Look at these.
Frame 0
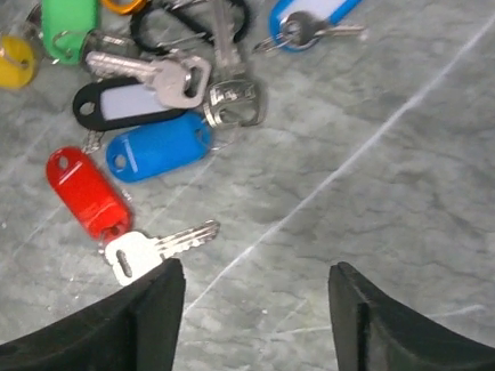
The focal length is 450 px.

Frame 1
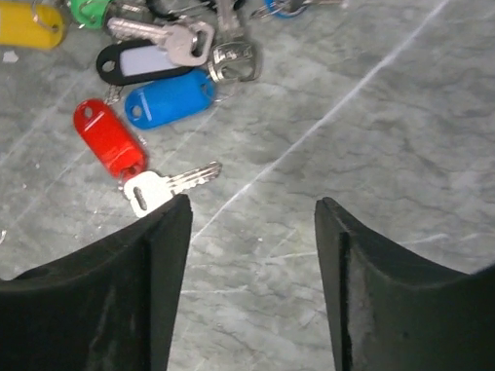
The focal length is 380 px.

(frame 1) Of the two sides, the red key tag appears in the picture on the left.
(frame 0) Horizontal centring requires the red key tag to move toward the right.
